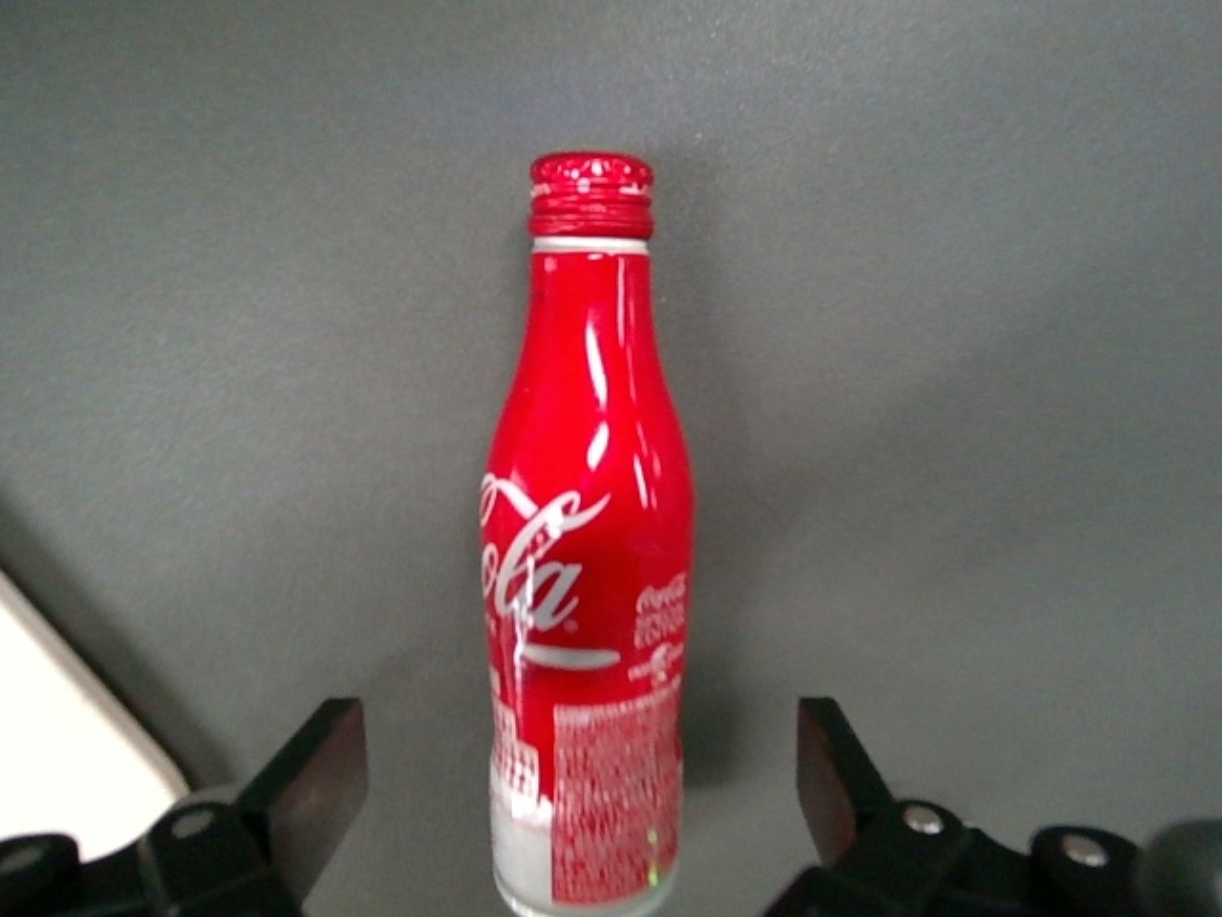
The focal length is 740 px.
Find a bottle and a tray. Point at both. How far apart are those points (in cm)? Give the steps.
Bottle: pixel (590, 593), depth ≈ 15.5 cm
Tray: pixel (56, 747), depth ≈ 21.7 cm
Gap across the image ≈ 17.1 cm
Depth gap = 21.7 - 15.5 = 6.2 cm
Total distance = √(gap across the image² + depth gap²) = √(17.1² + 6.2²) = 18.2 cm
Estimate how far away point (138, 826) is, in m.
0.23
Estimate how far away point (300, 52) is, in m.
0.18
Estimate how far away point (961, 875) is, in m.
0.09
